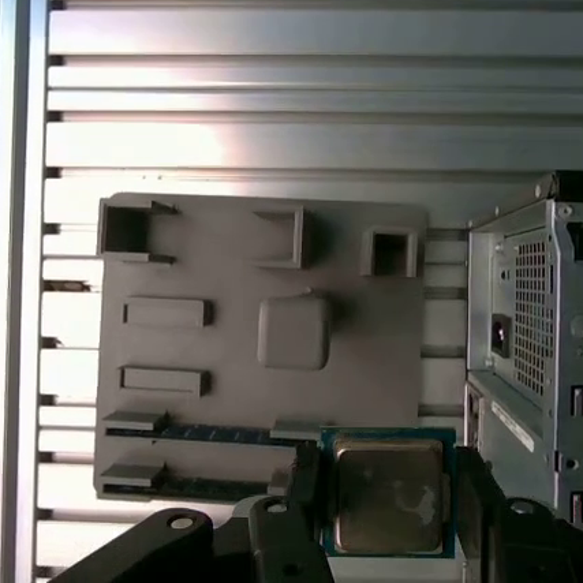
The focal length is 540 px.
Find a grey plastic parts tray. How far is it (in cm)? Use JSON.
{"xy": [262, 317], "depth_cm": 22.6}
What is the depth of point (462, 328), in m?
0.367
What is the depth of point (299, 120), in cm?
37.2
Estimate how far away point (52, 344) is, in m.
0.379
